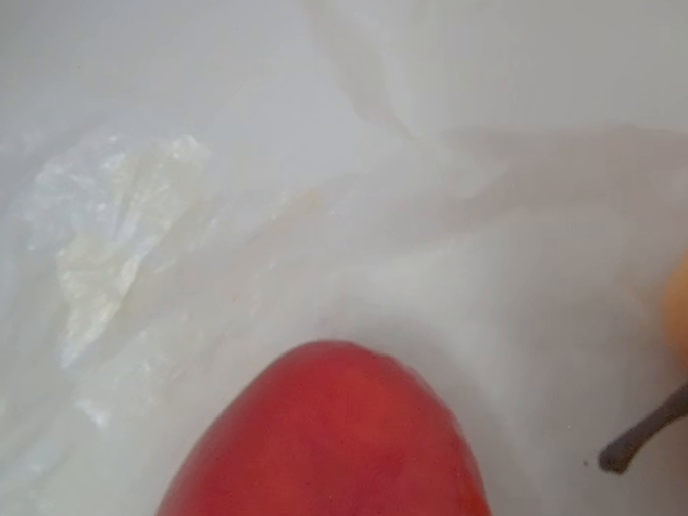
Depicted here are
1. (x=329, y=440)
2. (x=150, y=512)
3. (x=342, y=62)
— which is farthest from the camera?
(x=342, y=62)

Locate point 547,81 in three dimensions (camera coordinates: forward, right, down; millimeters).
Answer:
(146, 41, -34)

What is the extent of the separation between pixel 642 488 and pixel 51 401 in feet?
0.332

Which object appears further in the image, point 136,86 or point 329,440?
point 136,86

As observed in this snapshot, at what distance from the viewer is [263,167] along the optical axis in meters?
0.131

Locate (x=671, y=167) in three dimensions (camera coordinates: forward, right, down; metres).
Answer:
(0.145, 0.063, -0.017)

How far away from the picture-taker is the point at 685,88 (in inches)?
5.92

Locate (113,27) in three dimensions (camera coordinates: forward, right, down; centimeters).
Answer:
(13.4, -4.7, -4.4)

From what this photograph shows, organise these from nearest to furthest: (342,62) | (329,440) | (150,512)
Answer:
(329,440)
(150,512)
(342,62)

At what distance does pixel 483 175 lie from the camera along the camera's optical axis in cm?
13.8

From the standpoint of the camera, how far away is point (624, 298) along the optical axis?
0.442ft

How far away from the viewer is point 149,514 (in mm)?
113

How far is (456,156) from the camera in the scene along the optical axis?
138mm

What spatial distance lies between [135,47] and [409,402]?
0.285 ft

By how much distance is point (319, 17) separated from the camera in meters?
0.142

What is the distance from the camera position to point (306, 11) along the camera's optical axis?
14.2 centimetres

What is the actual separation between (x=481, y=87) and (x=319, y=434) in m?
0.083

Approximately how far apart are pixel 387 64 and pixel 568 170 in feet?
0.132

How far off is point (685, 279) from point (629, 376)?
0.063 feet

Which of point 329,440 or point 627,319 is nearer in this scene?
point 329,440

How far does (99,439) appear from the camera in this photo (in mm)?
114

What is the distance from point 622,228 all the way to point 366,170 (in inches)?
1.94
